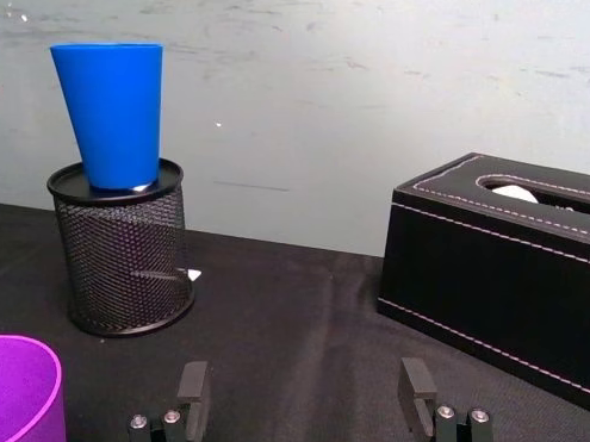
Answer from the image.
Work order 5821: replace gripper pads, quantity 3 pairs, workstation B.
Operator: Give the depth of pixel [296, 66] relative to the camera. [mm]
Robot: It's 631 millimeters away.
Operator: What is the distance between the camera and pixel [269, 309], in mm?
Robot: Pixel [269, 309] sits about 340 millimeters away.
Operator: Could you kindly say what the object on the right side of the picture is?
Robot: It is a black tissue box with light stitching along its edges.
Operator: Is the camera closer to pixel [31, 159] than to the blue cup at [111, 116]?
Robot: no
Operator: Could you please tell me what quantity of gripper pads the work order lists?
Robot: The work order lists 3 pairs of gripper pads.
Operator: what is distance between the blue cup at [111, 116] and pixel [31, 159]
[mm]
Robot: The distance is about 666 millimeters.
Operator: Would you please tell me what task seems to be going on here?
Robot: The gripper appears to be set up for handling or stacking cups, though it isn't holding anything yet.
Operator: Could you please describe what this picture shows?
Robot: A robot gripper faces a dark cloth-covered surface holding a blue cup on an upturned black mesh holder, part of a purple cup, and a black tissue box with light stitching, all in front of a pale wall.
